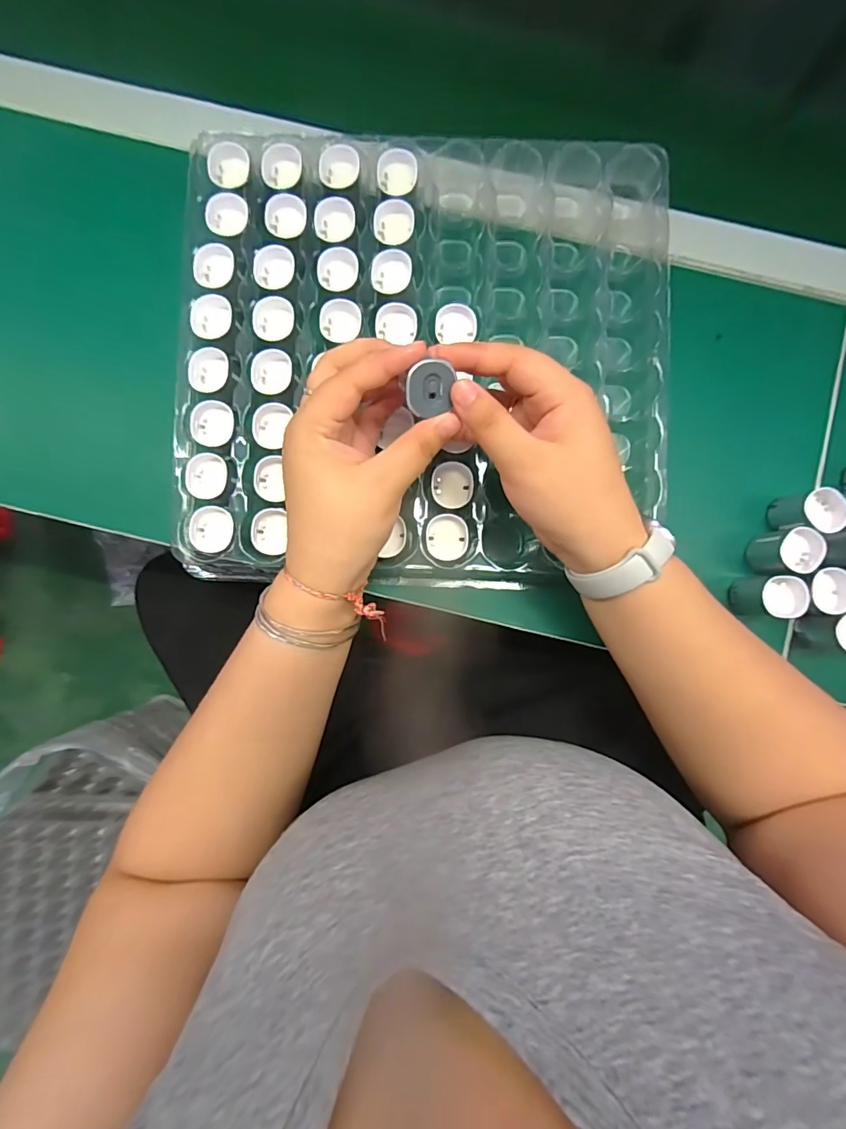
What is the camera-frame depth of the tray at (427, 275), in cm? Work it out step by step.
Opposite edges: (178, 359), (668, 359)
True size parallel to the image plane ≈ 35.0 cm
Size in pixels = 668 − 178 = 490 px
Focal length ≈ 480 px
Distance = focal length × true size / size in pixels = 480 × 35.0 / 490 = 34.3 cm
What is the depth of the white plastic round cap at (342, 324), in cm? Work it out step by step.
Opposite edges: (338, 298), (338, 344)
True size parallel to the image plane ≈ 3.2 cm
Size in pixels = 344 − 298 = 46 px
Distance = focal length × true size / size in pixels = 480 × 3.2 / 46 = 33.4 cm
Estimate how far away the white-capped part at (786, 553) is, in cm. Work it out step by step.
Opposite edges: (746, 548), (827, 553)
True size parallel to the image plane ≈ 5.6 cm
Size in pixels = √((827 − 746)² + (553 − 548)²) = 81 px
Distance = focal length × true size / size in pixels = 480 × 5.6 / 81 = 33.2 cm
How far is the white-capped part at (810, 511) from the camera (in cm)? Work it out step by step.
Opposite edges: (766, 511), (845, 510)
True size parallel to the image plane ≈ 5.6 cm
Size in pixels = √((845 − 766)² + (511 − 510)²) = 79 px
Distance = focal length × true size / size in pixels = 480 × 5.6 / 79 = 34.0 cm
